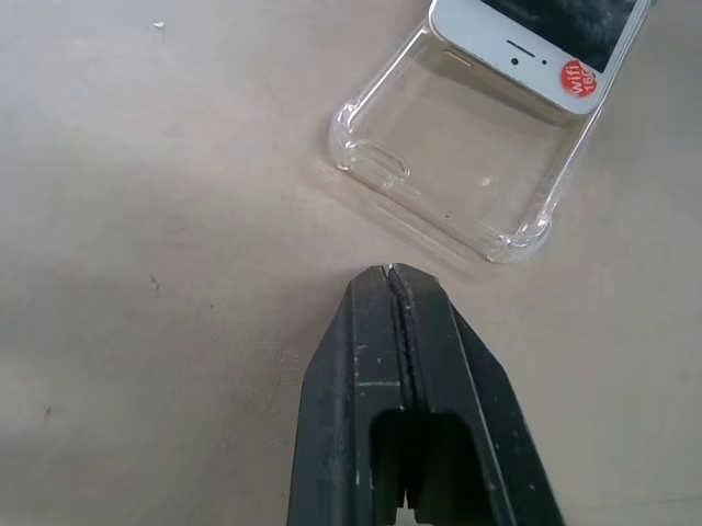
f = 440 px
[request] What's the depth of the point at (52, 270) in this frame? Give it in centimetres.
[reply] 9.6 centimetres
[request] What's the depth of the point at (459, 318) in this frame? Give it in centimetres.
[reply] 7.5 centimetres
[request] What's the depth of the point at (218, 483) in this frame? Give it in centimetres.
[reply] 8.6 centimetres
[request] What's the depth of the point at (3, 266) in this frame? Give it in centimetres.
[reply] 9.6 centimetres
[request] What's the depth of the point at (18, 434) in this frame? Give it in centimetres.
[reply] 8.4 centimetres
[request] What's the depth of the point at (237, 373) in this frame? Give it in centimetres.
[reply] 9.4 centimetres
